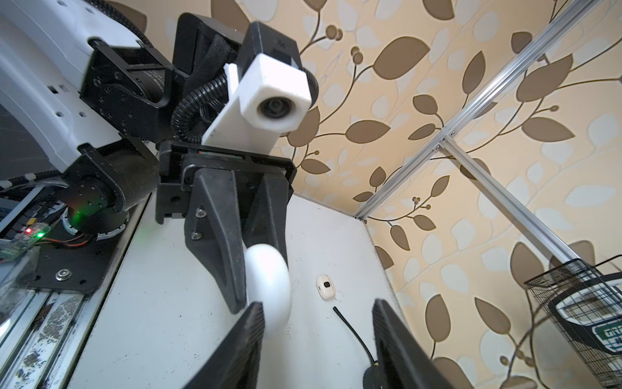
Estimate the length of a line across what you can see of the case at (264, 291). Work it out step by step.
Real size ≈ 2.4 cm
Opposite edges: (247, 293), (291, 290)
Size in the image = √((291 - 247)² + (293 - 290)²) = 44 px
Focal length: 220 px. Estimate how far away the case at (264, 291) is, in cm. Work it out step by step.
Distance from the camera = focal length · real size / size in the image = 220 · 2.4 / 44 = 12.0 cm
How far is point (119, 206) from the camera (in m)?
0.267
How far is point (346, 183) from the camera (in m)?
0.855
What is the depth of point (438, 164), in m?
0.780
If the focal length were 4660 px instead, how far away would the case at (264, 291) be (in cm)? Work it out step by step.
Distance from the camera = focal length · real size / size in the image = 4660 · 2.4 / 44 = 254.2 cm
